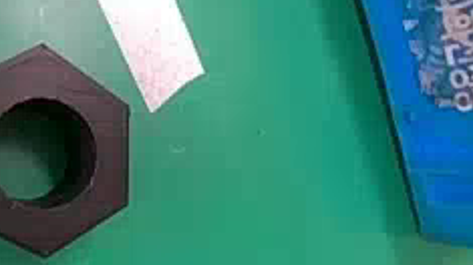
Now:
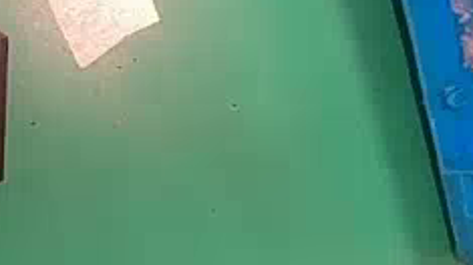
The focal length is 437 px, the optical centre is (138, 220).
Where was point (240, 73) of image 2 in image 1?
[262, 106]
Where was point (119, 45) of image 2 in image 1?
[178, 93]
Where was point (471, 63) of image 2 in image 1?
[426, 90]
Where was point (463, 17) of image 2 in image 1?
[419, 56]
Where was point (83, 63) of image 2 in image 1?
[152, 108]
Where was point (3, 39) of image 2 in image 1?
[125, 106]
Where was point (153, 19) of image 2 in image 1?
[201, 72]
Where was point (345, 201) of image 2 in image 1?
[339, 198]
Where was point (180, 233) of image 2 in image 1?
[224, 232]
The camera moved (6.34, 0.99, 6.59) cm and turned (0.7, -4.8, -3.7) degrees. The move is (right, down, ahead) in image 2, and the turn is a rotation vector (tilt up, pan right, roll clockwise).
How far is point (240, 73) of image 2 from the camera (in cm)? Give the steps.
Same point in image 1: (262, 106)
Lens distortion: small
Without the rotation = (262, 106) rotated by (-0.7, 4.8, 3.7) degrees = (309, 118)
Shift in x = 309 − 240 = 69 px
Pixels from centre = 309 − 138 = 171 px
Depth = (focal length × move right − pixels from centre × move ahead) ÷ shift = (437 × 6.34 − 171 × 6.59) ÷ 69 = (2770.58 − 1126.89) ÷ 69 = 1643.69 ÷ 69 = 23.8 cm
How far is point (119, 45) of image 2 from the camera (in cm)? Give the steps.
Same point in image 1: (178, 93)
Lens distortion: small
Without the rotation = (178, 93) rotated by (-0.7, 4.8, 3.7) degrees = (223, 101)
Shift in x = 223 − 119 = 104 px
Pixels from centre = 223 − 138 = 85 px
Depth = (focal length × move right − pixels from centre × move ahead) ÷ shift = (437 × 6.34 − 85 × 6.59) ÷ 104 = (2770.58 − 560.15) ÷ 104 = 2210.43 ÷ 104 = 21.3 cm
